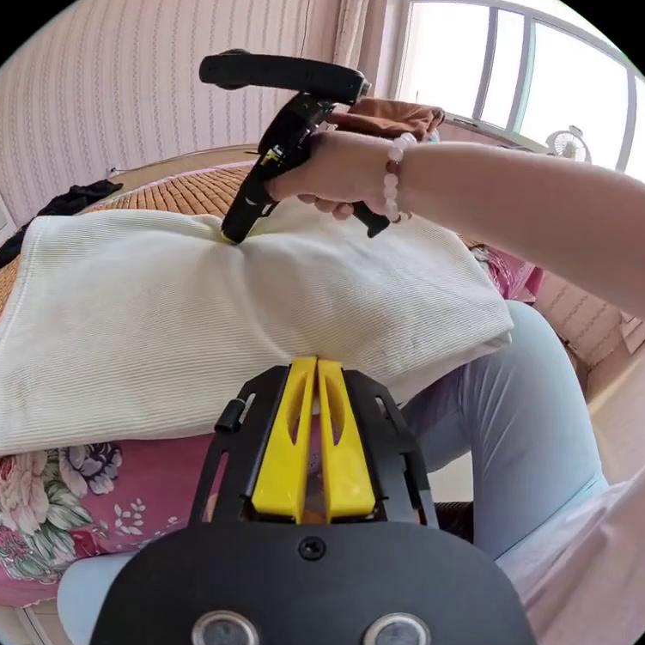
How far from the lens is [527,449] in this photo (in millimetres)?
214

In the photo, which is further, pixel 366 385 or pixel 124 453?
pixel 124 453

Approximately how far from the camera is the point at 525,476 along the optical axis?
0.196 meters

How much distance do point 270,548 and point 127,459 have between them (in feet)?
0.578

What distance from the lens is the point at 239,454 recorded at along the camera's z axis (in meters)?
0.066

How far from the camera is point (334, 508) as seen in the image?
53 mm

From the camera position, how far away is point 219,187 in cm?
62.1

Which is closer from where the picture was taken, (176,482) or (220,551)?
(220,551)

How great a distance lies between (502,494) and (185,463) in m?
0.369

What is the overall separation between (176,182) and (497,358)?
1.050 m

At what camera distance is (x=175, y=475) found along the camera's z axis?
14.0cm

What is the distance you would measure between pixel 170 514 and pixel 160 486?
28 millimetres

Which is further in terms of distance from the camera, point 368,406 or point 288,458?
point 368,406

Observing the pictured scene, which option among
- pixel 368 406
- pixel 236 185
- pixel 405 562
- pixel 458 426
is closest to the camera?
pixel 405 562

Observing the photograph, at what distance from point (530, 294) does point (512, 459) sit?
1.027 meters

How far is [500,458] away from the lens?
0.244m

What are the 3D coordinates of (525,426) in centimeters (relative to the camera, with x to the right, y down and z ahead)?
(27.2, 12.6, 23.2)

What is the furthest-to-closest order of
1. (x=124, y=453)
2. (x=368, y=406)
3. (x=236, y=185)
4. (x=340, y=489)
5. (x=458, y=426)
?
(x=236, y=185) > (x=458, y=426) > (x=124, y=453) > (x=368, y=406) > (x=340, y=489)

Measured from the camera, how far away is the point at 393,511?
0.051m

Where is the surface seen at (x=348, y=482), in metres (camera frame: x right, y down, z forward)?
(0.008, 0.046, 0.060)

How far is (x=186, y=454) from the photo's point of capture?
0.483 ft

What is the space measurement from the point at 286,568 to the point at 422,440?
0.479 metres

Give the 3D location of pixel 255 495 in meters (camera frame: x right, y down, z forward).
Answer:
(-0.019, 0.048, 0.055)
